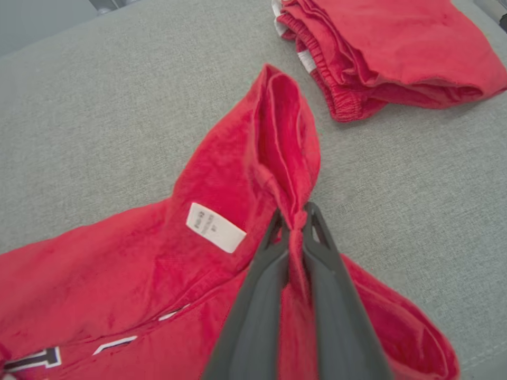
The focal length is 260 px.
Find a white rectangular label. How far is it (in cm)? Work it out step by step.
Position in the image: (205, 222)
Opposite edges: (189, 211), (238, 243)
Size in the image = √((238 − 189)² + (243 − 211)²) = 59 px
True size ≈ 3.3 cm
Distance = focal length × true size ÷ size in the image = 260 × 3.3 ÷ 59 = 14.5 cm
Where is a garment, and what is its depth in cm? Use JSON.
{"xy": [400, 51], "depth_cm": 17.5}
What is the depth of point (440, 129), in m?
0.206
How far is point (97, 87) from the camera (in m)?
0.247
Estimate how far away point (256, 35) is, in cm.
25.8
